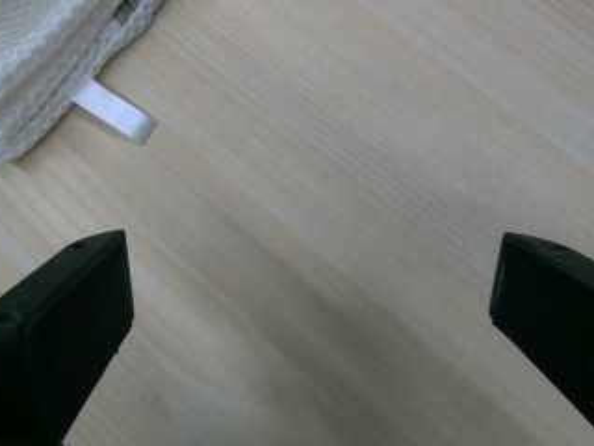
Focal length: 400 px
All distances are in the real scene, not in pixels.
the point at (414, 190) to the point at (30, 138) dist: 14 cm.
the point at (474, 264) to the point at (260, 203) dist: 7 cm.
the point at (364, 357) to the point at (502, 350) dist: 4 cm.
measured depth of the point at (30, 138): 15 cm.
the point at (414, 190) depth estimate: 14 cm.
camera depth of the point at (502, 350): 13 cm.
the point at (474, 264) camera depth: 14 cm.
